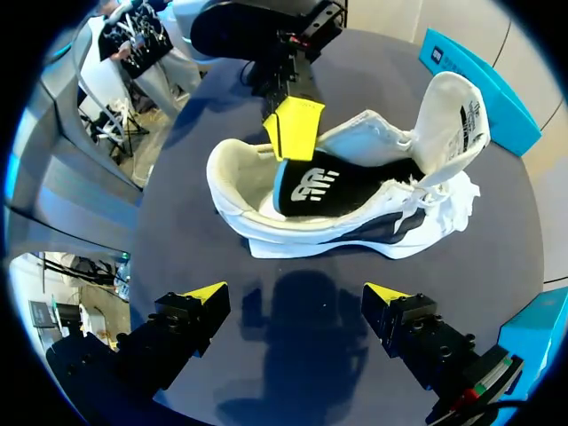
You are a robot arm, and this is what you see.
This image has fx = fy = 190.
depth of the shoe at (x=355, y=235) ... 13.4 centimetres
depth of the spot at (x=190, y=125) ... 28.0 centimetres
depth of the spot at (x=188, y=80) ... 99.6 centimetres
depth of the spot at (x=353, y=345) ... 16.4 centimetres
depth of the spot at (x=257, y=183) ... 15.7 centimetres
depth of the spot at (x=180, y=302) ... 6.3 centimetres
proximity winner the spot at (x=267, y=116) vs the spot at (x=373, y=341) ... the spot at (x=267, y=116)
